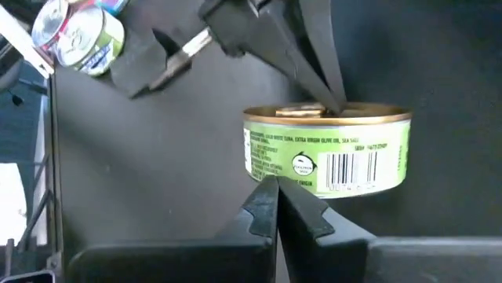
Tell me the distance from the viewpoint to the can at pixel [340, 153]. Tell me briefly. Roughly 11.7 centimetres.
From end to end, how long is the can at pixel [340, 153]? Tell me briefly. around 8.5 centimetres
